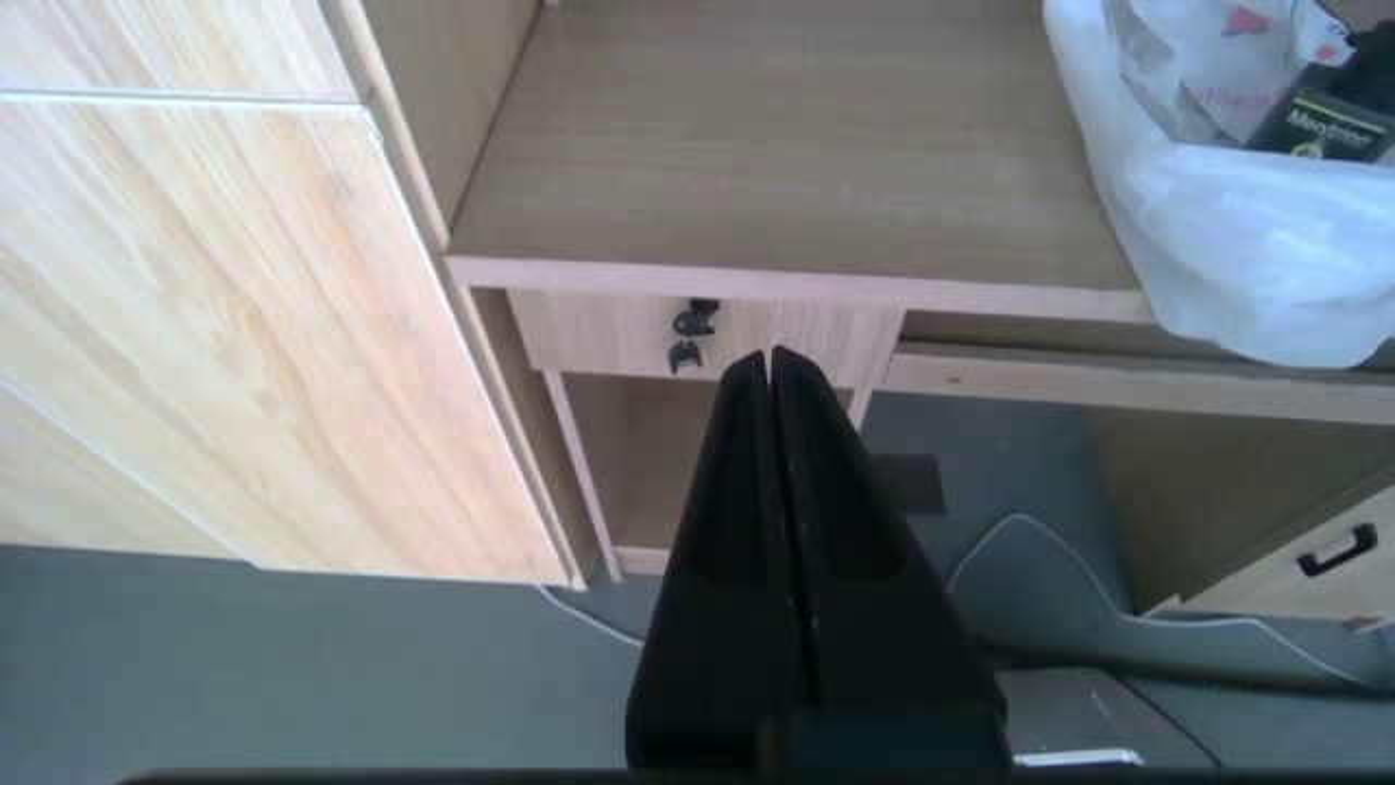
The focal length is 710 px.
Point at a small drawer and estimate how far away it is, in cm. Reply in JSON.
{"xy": [593, 334], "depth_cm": 53.0}
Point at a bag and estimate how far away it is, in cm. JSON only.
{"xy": [1256, 230], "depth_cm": 36.8}
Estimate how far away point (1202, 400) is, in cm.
53.6
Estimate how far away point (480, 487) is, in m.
0.722
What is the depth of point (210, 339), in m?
0.533
